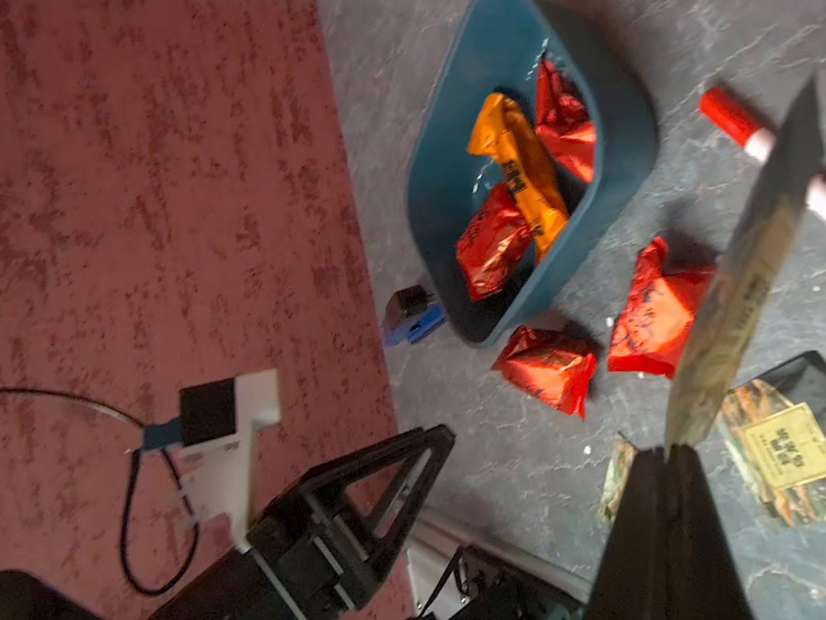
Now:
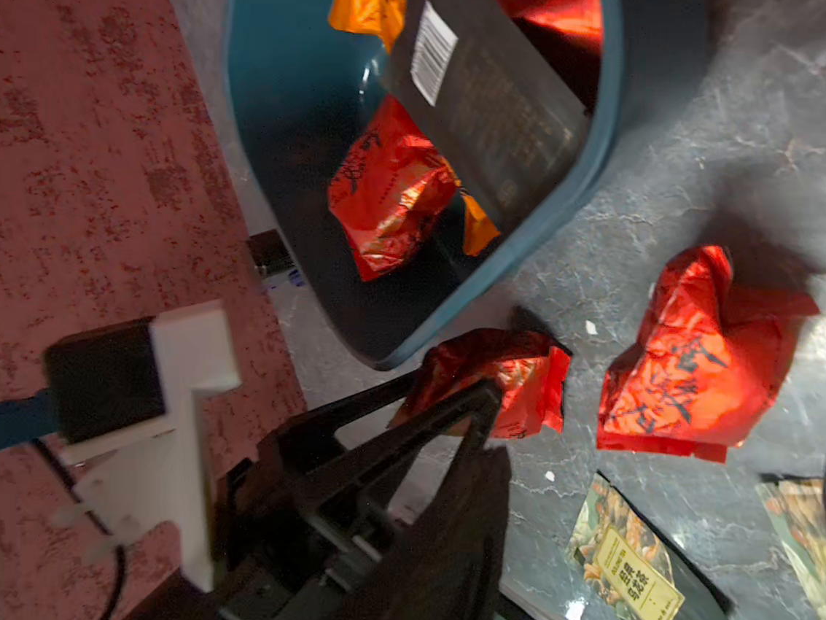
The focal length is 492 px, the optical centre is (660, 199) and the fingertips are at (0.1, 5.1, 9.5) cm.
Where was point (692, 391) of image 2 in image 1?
[651, 315]
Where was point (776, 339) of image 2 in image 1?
[693, 283]
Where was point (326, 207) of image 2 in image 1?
[455, 256]
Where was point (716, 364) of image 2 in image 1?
[661, 295]
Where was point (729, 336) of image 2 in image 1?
[666, 280]
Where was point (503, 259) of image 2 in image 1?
[544, 264]
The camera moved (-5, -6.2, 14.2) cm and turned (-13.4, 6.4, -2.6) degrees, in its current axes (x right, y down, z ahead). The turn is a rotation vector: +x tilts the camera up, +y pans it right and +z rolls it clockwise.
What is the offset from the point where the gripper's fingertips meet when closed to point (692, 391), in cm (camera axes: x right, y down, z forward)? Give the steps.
Same point in image 1: (651, 315)
Lens distortion: small
Corrected for the turn = (651, 315) rotated by (13.4, -6.4, 2.6) degrees = (594, 197)
Shift in y = 197 - 391 = -194 px
Pixels from centre = 197 - 199 = -2 px
Depth = (focal length * move down - pixels from centre * move ahead) / shift = (492 * (-6.2) - (-2) * 14.2) / (-194) = (-3050.4 - (-28.4)) / (-194) = -3022 / (-194) = 15.6 cm
Right of the camera: about 1.0 cm
Down from the camera: about 5.7 cm
From the fingertips = (right, down, depth) - fingertips = (1.0, 5.7, 15.6) - (0.1, 5.1, 9.5) = (0.9, 0.6, 6.1) cm
If I closed now, would that point be between the fingertips? no
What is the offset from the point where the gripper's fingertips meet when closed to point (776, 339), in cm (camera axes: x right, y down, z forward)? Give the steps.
Same point in image 1: (693, 283)
Lens distortion: small
Corrected for the turn = (693, 283) rotated by (13.4, -6.4, 2.6) degrees = (636, 167)
Shift in y = 167 - 339 = -172 px
Pixels from centre = 167 - 199 = -32 px
Depth = (focal length * move down - pixels from centre * move ahead) / shift = (492 * (-6.2) - (-32) * 14.2) / (-172) = (-3050.4 - (-454.4)) / (-172) = -2596 / (-172) = 15.1 cm
Right of the camera: about 3.6 cm
Down from the camera: about 4.0 cm
From the fingertips = (right, down, depth) - fingertips = (3.6, 4.0, 15.1) - (0.1, 5.1, 9.5) = (3.5, -1.1, 5.6) cm
If I closed now, would that point be between the fingertips? no
